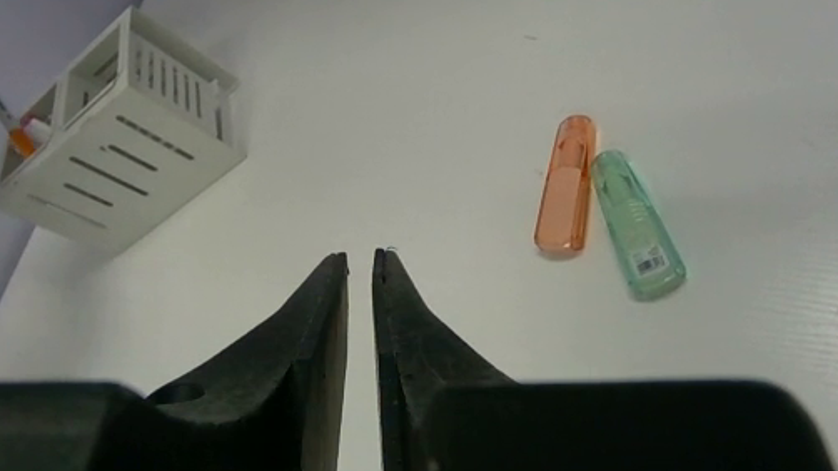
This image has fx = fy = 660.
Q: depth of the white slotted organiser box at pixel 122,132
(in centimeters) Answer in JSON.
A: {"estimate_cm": 54.5}
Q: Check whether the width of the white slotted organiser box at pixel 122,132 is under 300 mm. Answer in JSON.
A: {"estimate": true}
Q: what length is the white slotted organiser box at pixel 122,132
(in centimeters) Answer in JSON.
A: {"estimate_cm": 21.9}
